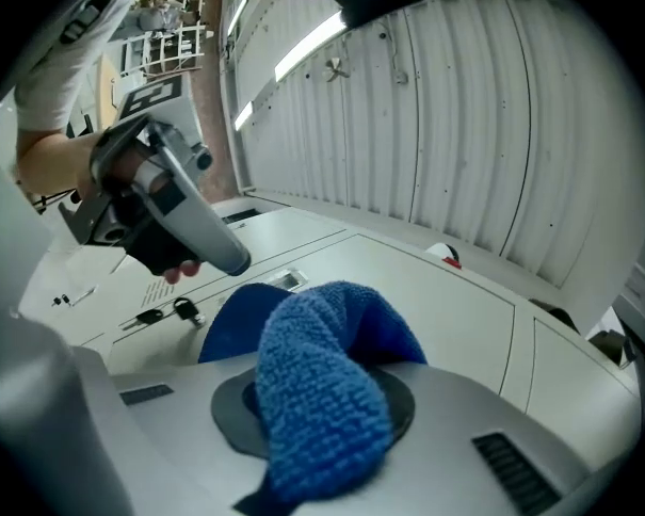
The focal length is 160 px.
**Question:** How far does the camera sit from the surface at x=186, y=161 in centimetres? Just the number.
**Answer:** 12

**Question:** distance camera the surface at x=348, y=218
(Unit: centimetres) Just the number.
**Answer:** 153

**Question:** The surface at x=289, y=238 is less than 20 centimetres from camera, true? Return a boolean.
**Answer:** False

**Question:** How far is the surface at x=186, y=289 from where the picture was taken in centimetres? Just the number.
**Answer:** 18

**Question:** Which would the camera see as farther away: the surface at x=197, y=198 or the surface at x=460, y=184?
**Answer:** surface at x=460, y=184

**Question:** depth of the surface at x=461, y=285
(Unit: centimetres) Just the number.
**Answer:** 16

